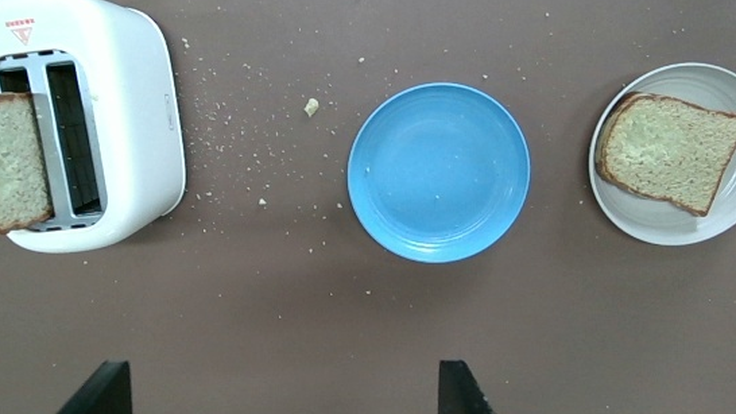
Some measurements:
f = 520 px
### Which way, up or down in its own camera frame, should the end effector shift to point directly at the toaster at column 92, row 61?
up

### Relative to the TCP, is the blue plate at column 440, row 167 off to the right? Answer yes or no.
yes

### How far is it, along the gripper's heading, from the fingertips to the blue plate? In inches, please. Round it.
roughly 17 inches

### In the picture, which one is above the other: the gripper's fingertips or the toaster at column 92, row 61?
the toaster at column 92, row 61

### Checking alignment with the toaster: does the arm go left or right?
left

